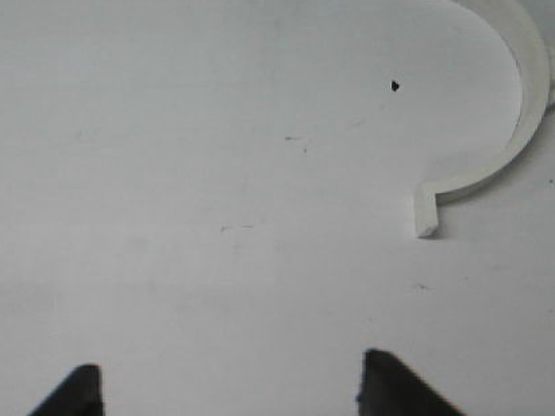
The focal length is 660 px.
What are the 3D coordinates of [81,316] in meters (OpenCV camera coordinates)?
(-0.093, 0.051, 0.308)

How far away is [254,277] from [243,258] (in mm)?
11

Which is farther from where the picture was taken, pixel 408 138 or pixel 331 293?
pixel 408 138

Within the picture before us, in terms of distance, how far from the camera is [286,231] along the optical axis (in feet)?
1.045

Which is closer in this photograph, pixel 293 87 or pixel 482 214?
pixel 482 214

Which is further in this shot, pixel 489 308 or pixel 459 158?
pixel 459 158

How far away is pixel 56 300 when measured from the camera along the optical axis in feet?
1.018

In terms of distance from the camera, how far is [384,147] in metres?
0.330

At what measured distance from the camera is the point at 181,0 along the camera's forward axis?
0.358 m

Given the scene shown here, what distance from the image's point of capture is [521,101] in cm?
33.4

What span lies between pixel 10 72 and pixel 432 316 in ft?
0.811

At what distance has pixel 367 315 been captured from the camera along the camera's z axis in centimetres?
30.6

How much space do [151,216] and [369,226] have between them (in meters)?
0.105

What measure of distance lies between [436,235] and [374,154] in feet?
0.160

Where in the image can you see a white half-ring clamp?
(531, 61)

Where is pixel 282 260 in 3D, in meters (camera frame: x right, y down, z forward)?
(0.003, 0.025, 0.314)

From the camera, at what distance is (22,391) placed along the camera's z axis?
0.298 meters

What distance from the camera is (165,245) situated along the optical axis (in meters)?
0.318
